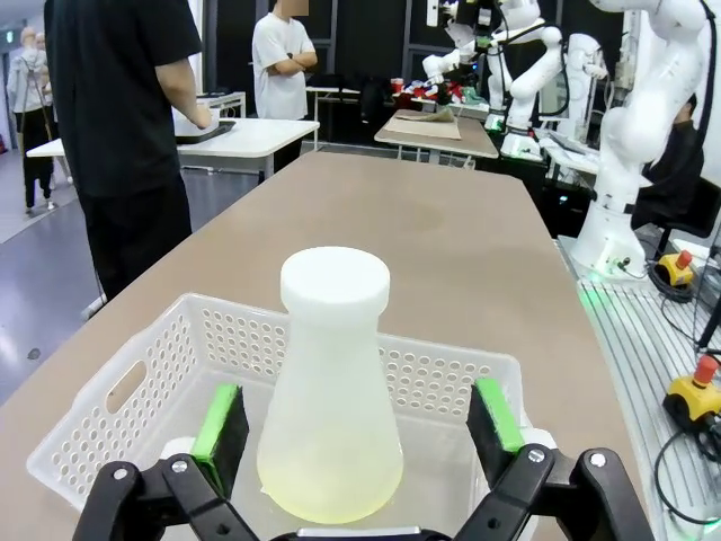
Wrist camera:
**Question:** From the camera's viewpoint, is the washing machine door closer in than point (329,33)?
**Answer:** No washing machine door visible

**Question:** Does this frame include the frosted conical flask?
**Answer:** Yes

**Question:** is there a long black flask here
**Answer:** No

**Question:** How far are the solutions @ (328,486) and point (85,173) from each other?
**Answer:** 1007 millimetres

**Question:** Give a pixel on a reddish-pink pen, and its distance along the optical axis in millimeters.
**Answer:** Reddish-pink pen not visible

